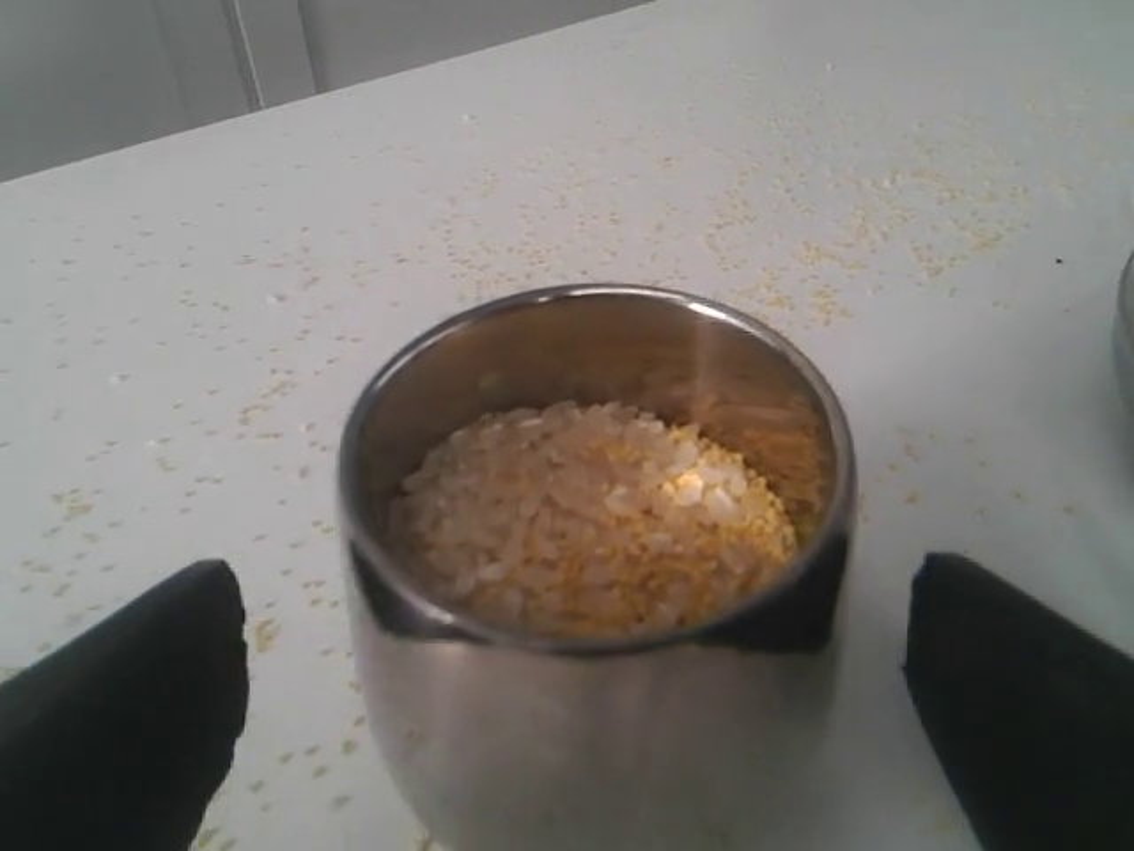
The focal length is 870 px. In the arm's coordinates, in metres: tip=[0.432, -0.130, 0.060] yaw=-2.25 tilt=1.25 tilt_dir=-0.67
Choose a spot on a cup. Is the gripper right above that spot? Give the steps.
Cup: pixel (605, 727)
Spot straight below the gripper: (577, 621)
Error right in the picture: about 0.002 m
Error up in the picture: about -0.020 m
Picture right, in the arm's axes = (cos(yaw), sin(yaw)) = (cos(-2.25), sin(-2.25)) = (-0.628, -0.778)
Picture up, in the arm's axes = (-sin(yaw), cos(yaw)) = (0.778, -0.628)
Move = error right * picture right + error up * picture up = 0.002 * (-0.628, -0.778) + (-0.020) * (0.778, -0.628) = (-0.017, 0.011) m
Target = tip + move = (0.432, -0.130) + (-0.017, 0.011) = (0.415, -0.119) m
Length of the move = sqrt((-0.017)^2 + 0.011^2) = 0.02025 m
Lined up (within 0.02 m)? 0.02025 >= 0.02, so no
